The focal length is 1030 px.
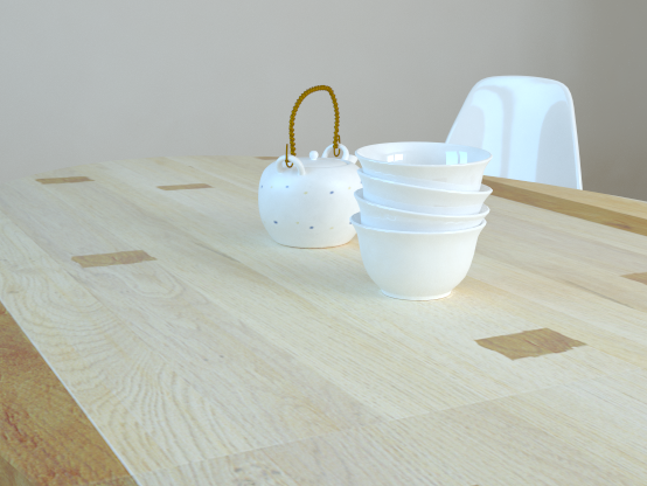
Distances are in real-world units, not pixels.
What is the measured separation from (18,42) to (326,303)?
3461 mm

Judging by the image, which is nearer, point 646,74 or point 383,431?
point 383,431

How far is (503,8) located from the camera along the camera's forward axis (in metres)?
5.25

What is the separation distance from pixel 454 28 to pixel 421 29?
0.67 feet

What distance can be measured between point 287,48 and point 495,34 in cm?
119

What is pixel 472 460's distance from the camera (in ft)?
2.40

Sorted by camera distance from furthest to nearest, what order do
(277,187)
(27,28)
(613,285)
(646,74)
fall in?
(646,74) > (27,28) > (277,187) > (613,285)

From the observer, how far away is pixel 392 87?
504 cm

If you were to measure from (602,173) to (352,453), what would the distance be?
5277 millimetres

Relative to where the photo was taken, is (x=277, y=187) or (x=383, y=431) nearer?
(x=383, y=431)

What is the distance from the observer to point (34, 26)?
425cm

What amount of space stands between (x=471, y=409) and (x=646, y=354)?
0.22 metres

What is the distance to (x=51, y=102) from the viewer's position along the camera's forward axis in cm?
434

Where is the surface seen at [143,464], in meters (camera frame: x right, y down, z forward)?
(-0.12, 0.15, 0.73)

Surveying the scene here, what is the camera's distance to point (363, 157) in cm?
110

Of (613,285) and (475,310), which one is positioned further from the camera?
(613,285)

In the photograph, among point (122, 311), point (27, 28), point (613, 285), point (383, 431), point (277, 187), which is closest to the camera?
point (383, 431)

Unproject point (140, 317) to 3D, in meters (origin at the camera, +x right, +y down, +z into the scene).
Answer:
(-0.18, 0.07, 1.07)

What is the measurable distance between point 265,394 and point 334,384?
0.06m

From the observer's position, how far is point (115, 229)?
1.49m

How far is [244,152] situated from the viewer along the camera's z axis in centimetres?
477

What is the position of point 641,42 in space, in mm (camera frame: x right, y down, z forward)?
(1823, -1137, 5715)

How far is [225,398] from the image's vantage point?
850 mm
